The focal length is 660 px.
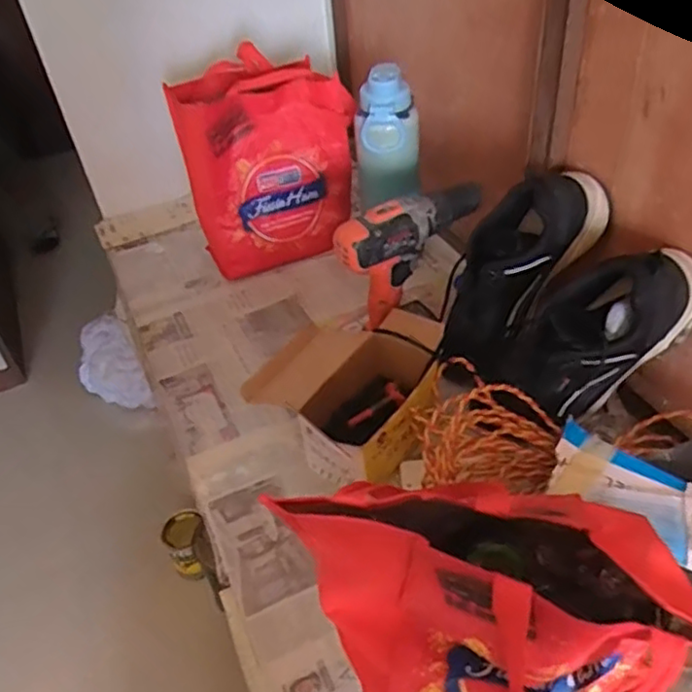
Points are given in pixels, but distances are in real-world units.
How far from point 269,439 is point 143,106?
27.59 inches

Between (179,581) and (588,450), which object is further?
(179,581)

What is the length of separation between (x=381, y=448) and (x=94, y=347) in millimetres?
1329

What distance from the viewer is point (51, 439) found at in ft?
6.60

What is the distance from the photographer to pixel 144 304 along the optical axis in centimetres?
96.2

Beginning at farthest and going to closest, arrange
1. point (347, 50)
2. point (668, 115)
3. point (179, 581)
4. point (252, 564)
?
point (179, 581) > point (347, 50) > point (252, 564) > point (668, 115)

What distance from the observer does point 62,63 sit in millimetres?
1022

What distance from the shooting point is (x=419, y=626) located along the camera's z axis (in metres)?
0.50

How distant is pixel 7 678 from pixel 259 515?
1272mm

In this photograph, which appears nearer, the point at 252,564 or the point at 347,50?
the point at 252,564

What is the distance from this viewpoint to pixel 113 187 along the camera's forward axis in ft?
4.11

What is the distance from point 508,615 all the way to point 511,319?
1.295 feet

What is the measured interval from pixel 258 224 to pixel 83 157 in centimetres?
43.2

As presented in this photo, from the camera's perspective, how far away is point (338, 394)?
756 mm

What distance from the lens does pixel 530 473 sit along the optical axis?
26.89 inches

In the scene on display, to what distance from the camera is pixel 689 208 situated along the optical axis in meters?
0.61

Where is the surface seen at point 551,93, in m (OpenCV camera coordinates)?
(0.213, -0.261, 0.685)

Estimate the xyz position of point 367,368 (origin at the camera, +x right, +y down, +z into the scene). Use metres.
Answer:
(0.026, 0.027, 0.773)

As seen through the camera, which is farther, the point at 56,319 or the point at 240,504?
the point at 56,319

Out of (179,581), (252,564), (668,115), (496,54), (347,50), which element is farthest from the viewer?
(179,581)

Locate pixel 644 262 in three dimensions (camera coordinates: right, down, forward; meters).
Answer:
(0.262, -0.073, 0.581)

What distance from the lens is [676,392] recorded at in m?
0.71

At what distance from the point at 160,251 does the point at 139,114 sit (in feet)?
0.97
